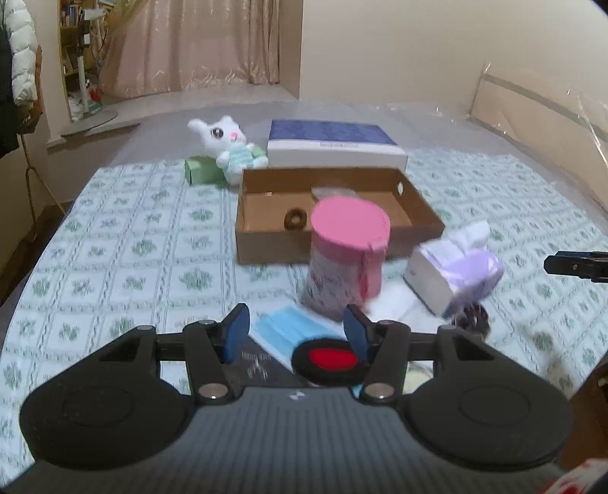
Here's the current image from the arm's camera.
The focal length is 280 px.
[request] If you covered the half of the photo that doesn't show the purple tissue pack, which half would stay visible, left or right?
[reply] right
[request] Which side edge of the image, left or right, would the purple tissue pack reach first if pushed sideways along the shortest route out?
[reply] right
[request] To stop the white plush bunny from being pushed sideways into the pink-lidded mug, which side of the white plush bunny should a stopper go on, right or left, as the camera sees it?
[reply] right
[request] Would the part of the green box at (202, 171) survive a crop that discards the left half of the image?
[reply] no
[request] Which side of the image is free of the green box at (202, 171), right or left?
[reply] right
